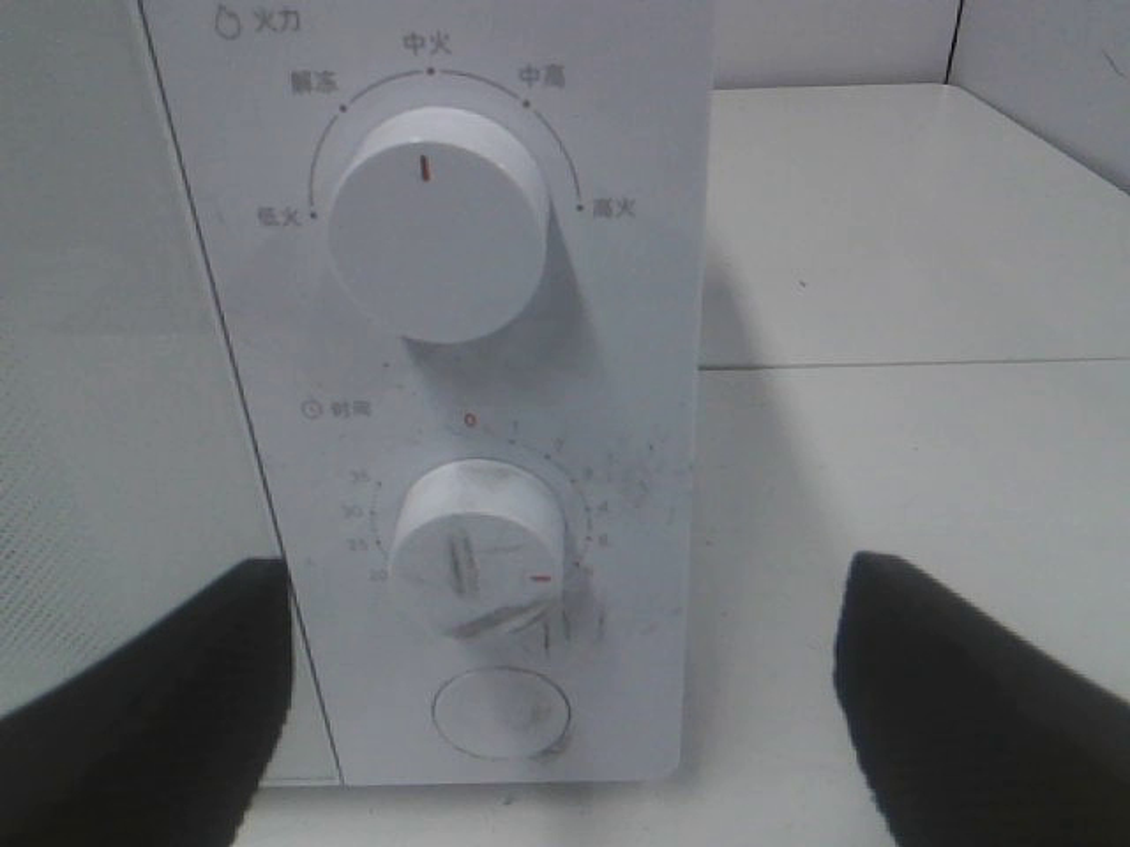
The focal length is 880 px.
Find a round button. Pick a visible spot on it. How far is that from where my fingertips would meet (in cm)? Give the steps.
Where the fingertips would meet: at (566, 618), depth ≈ 12.0 cm
Round button: at (497, 713), depth ≈ 22.7 cm
Forward = object depth − fingertip depth = 22.7 − 12.0 = 10.7 cm
Right of the fingertips ≈ -1.8 cm
Down from the fingertips ≈ 5.2 cm
Total distance = √(forward² + right² + down²) = √(10.7² + (-1.8)² + 5.2²) = 12.0 cm
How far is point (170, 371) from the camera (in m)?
0.176
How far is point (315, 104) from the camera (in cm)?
14.9
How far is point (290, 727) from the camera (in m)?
0.231
